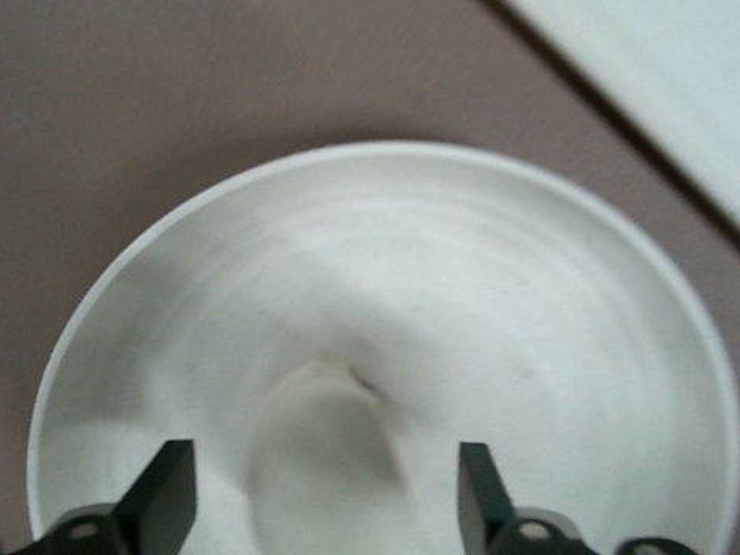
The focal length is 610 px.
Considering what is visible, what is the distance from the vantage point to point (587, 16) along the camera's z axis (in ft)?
0.54

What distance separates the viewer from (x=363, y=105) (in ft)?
0.56

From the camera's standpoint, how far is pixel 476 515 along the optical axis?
0.427 ft

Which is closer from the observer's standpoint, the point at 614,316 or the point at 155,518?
the point at 155,518

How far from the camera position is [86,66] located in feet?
0.53

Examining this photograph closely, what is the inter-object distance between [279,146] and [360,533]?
4.60 inches

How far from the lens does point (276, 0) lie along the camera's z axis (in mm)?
161

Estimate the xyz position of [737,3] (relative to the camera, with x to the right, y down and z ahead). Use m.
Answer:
(0.103, -0.076, 0.167)

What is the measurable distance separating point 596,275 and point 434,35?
82mm

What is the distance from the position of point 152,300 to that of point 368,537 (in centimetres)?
9.4

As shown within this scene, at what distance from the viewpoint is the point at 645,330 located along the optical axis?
176 millimetres

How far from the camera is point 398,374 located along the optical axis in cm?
18.5

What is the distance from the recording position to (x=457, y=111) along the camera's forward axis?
17.1 centimetres

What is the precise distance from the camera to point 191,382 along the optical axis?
0.590ft

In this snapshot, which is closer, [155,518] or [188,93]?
[155,518]

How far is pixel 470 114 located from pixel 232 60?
0.07m

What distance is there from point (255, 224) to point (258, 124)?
2.8 cm

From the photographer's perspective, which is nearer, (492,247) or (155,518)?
(155,518)

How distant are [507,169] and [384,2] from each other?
0.06 meters

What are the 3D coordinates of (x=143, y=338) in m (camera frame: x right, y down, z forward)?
(-0.065, 0.017, 0.172)

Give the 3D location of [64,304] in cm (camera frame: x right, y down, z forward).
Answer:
(-9.0, 0.8, 17.8)
